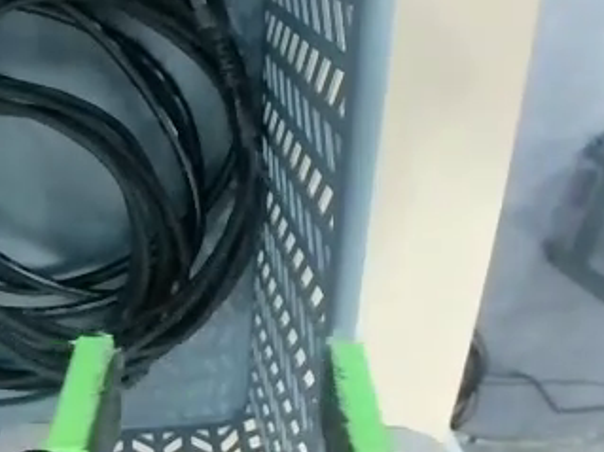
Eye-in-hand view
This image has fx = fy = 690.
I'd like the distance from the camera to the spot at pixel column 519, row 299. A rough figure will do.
It's 148 cm away.
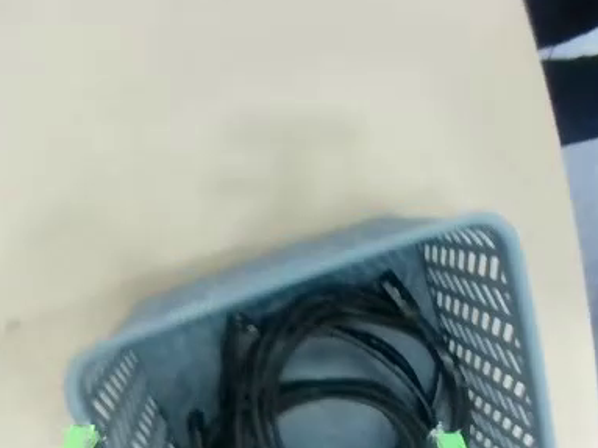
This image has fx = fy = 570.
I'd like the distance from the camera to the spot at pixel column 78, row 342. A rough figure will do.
It's 35 cm away.
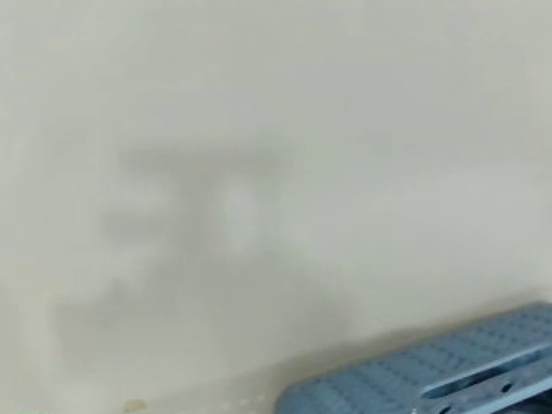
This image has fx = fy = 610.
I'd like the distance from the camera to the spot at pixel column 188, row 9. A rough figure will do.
It's 32 cm away.
